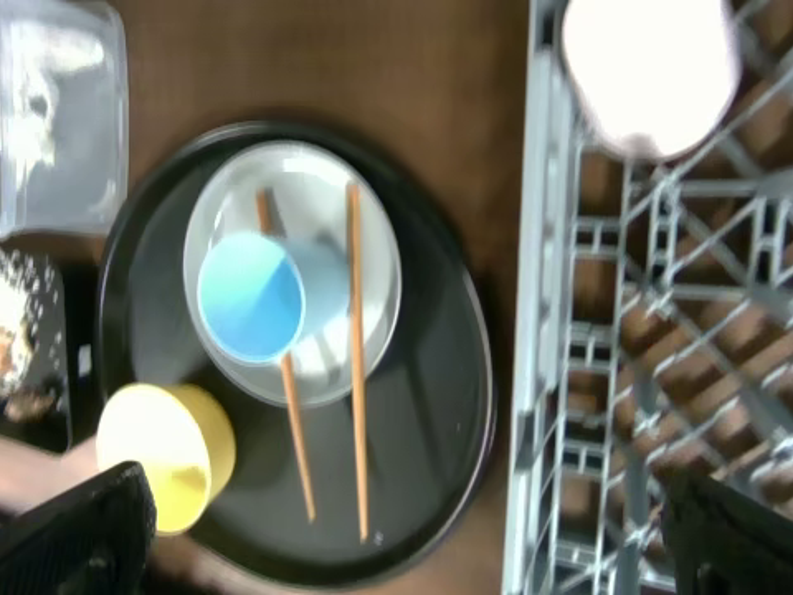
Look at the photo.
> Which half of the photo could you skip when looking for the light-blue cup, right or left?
right
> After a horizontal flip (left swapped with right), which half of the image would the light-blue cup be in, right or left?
right
